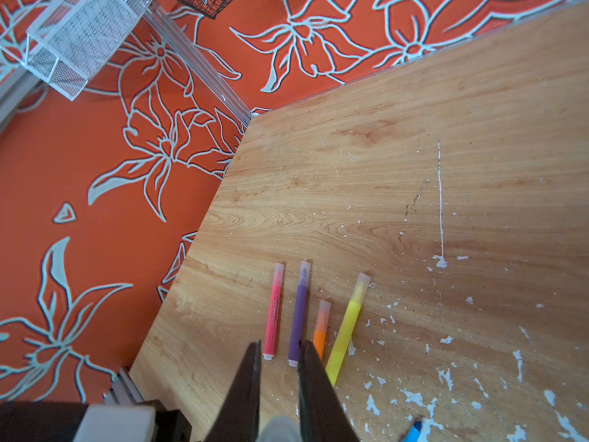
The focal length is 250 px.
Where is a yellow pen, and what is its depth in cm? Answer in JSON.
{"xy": [339, 349], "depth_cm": 30.4}
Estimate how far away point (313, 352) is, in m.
0.09
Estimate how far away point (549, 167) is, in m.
0.27
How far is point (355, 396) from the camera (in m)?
0.28
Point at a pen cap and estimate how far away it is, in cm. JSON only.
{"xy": [362, 282], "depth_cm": 32.6}
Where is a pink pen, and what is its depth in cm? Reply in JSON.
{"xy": [270, 340], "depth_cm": 36.5}
